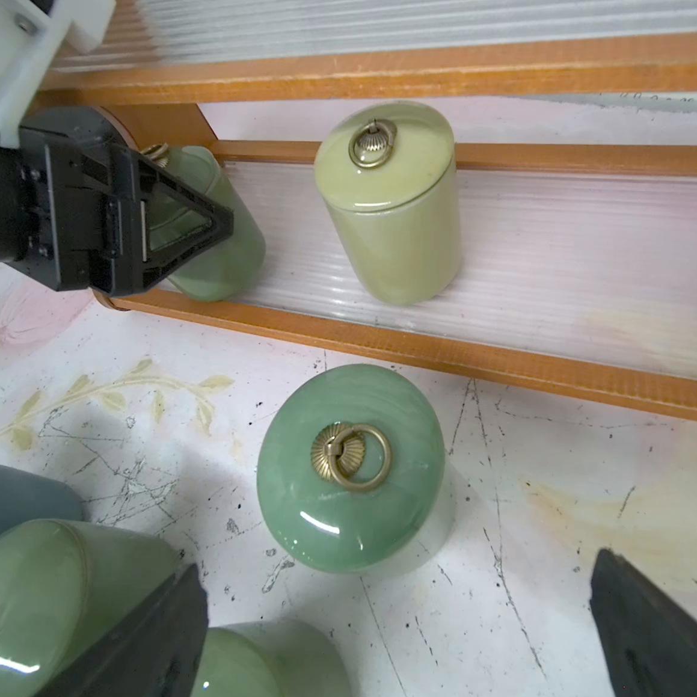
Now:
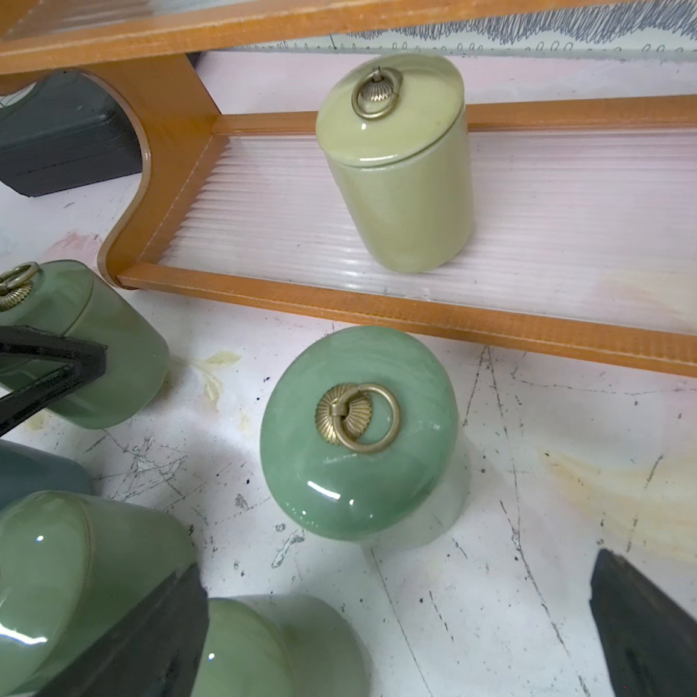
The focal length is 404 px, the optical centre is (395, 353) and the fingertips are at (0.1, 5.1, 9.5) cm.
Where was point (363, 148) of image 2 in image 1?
[358, 194]
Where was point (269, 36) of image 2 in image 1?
[274, 96]
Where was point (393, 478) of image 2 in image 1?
[383, 514]
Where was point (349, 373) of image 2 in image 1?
[344, 412]
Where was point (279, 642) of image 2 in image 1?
[271, 669]
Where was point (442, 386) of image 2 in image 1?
[430, 424]
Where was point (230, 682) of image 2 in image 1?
out of view
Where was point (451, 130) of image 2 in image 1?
[442, 180]
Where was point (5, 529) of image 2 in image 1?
[0, 557]
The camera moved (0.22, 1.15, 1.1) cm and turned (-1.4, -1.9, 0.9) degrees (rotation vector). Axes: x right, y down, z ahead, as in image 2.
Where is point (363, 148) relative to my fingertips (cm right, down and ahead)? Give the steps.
Same point in image 1: (358, 194)
Lens distortion: small
Corrected for the turn = (358, 194) rotated by (1.4, 1.9, -0.9) degrees = (369, 183)
Parallax in y = 183 - 148 = 35 px
Pixels from centre = 183 - 353 = -170 px
Depth = (focal length × move down - pixels from centre × move ahead) / parallax = (404 × 1.15 - (-170) × 1.1) / 35 = (464.6 - (-187)) / 35 = 651.6 / 35 = 18.6 cm
Right of the camera ≈ -1.4 cm
Down from the camera ≈ -8.8 cm
Offset = (right, down, depth) - fingertips = (-1.4, -8.8, 18.6) - (0.1, 5.1, 9.5) = (-1.5, -13.9, 9.1) cm
Is that point where the fingertips would close? no
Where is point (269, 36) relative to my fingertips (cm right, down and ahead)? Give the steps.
Same point in image 1: (274, 96)
Lens distortion: small
Corrected for the turn = (274, 96) rotated by (1.4, 1.9, -0.9) degrees = (283, 86)
Parallax in y = 86 - 36 = 50 px
Pixels from centre = 86 - 353 = -267 px
Depth = (focal length × move down - pixels from centre × move ahead) / parallax = (404 × 1.15 - (-267) × 1.1) / 50 = (464.6 - (-293.7)) / 50 = 758.3 / 50 = 15.2 cm
Right of the camera ≈ -4.7 cm
Down from the camera ≈ -11.1 cm
Offset = (right, down, depth) - fingertips = (-4.7, -11.1, 15.2) - (0.1, 5.1, 9.5) = (-4.8, -16.2, 5.7) cm
Is that point where the fingertips would close? no
